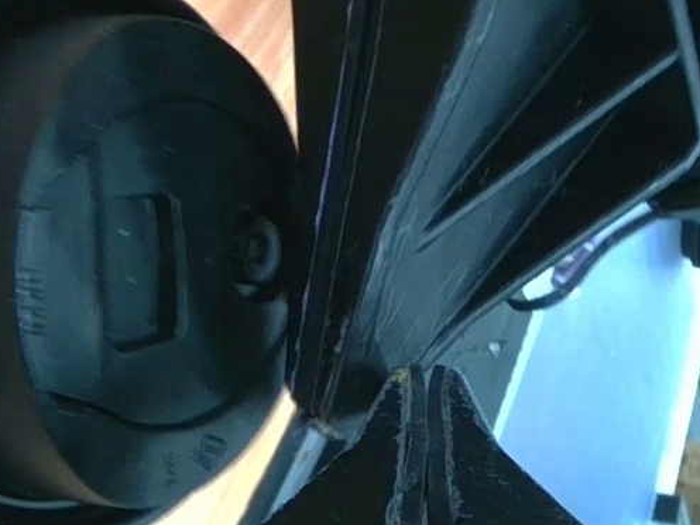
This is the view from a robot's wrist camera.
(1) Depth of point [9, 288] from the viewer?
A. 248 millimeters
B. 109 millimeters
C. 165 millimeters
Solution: B
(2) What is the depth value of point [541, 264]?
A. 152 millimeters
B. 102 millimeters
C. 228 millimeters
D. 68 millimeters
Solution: A
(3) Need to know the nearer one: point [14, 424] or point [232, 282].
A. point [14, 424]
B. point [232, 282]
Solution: A
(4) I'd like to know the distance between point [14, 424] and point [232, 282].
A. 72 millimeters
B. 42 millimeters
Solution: B
